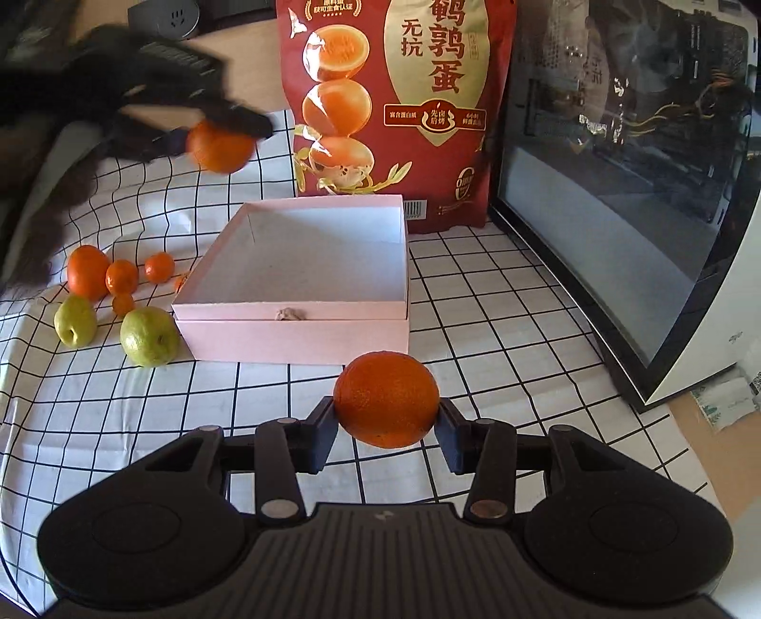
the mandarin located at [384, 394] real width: 1.5 in
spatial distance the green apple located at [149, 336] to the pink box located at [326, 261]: 8.5 in
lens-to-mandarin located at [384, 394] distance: 4.7 in
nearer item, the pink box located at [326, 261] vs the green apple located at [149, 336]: The green apple
